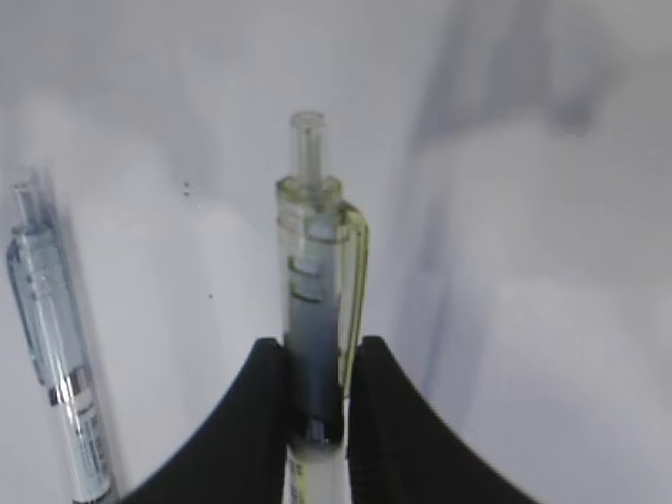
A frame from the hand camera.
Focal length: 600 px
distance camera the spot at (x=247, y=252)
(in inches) ~6.5 inches
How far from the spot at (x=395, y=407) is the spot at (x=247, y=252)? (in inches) ~3.3 inches
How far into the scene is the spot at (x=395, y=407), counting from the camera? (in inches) ~3.5 inches
